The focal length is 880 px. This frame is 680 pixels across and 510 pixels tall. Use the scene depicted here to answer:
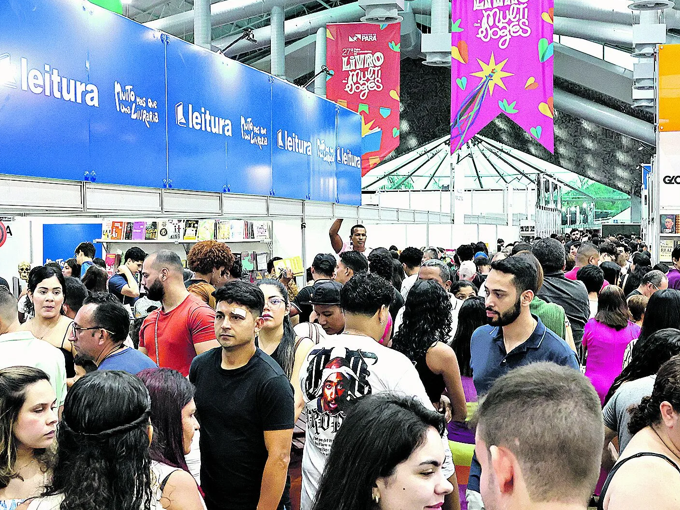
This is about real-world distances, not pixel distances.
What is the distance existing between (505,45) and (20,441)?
831cm

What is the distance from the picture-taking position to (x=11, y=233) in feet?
36.7

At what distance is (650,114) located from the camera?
85.4 ft

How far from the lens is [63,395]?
3702 millimetres

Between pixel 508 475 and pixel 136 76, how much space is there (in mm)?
5106

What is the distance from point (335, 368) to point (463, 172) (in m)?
22.7

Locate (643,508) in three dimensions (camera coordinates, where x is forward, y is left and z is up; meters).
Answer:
(2.03, -0.72, -0.60)

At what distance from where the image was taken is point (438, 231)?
18485 millimetres

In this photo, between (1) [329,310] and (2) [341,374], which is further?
(1) [329,310]

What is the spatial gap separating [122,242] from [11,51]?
6.00 m

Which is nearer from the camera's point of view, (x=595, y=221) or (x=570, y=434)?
(x=570, y=434)

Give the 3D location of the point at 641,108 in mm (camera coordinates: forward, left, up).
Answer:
(24689, -8597, 4185)

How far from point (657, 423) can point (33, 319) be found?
11.2 feet

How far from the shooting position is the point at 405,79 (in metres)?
29.5

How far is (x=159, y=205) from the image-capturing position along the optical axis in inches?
252

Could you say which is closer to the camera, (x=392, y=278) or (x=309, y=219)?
(x=392, y=278)

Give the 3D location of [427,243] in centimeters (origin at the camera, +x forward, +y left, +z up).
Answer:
(1661, -166, 21)

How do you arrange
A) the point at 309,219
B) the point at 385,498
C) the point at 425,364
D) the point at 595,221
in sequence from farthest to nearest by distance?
the point at 595,221
the point at 309,219
the point at 425,364
the point at 385,498

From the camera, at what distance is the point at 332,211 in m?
9.90

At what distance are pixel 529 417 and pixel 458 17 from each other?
9115 millimetres

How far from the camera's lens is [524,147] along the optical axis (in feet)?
97.2

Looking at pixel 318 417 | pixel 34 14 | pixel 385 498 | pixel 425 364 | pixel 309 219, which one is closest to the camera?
pixel 385 498

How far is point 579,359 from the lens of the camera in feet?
18.1
